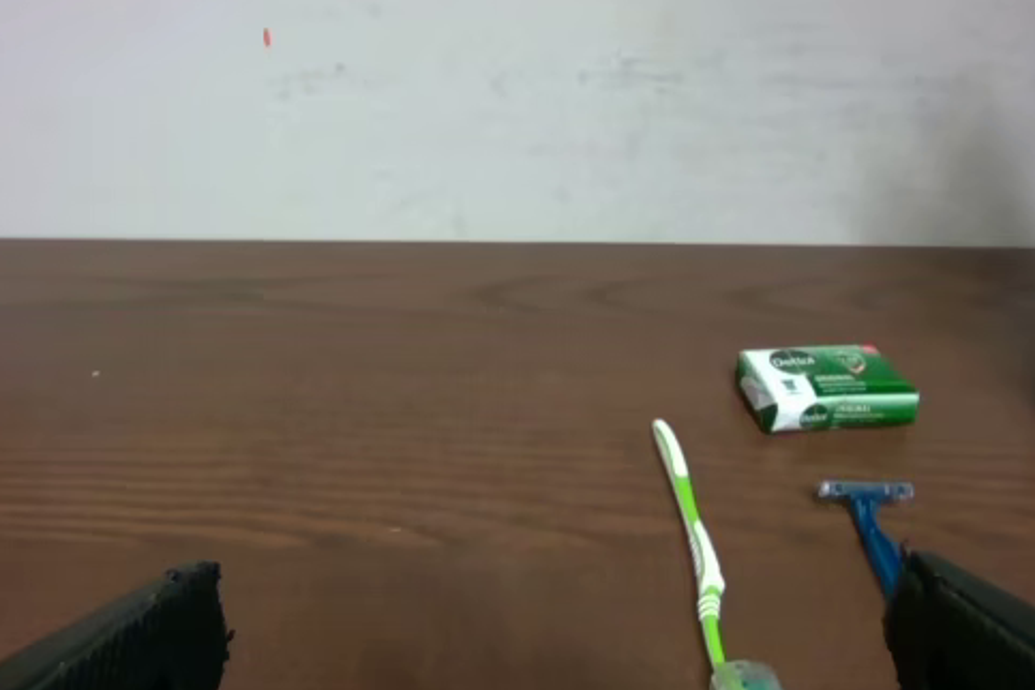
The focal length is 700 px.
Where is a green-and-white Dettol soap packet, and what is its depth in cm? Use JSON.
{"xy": [830, 386], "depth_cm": 38.5}
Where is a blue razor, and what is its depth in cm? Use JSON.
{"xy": [864, 493], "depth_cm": 33.8}
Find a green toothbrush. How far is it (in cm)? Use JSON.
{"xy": [744, 686], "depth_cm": 24.9}
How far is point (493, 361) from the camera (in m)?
0.454
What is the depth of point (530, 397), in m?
0.419
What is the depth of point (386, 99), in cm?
54.8
